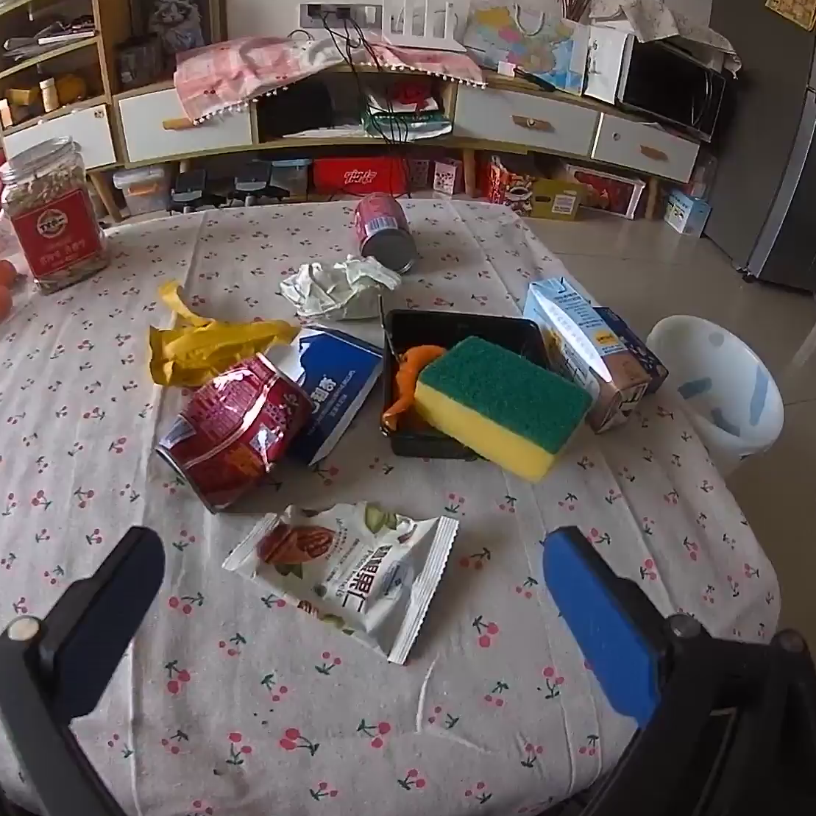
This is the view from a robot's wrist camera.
[request] Suppose the picture is reflected across a vertical line. Would the yellow wrapper then sit to the left or right of the green sponge?
[reply] Right.
[request] Switching this landscape shot to portrait by rotating it 90 degrees to the right, is the yellow wrapper below or above the green sponge?
[reply] Above.
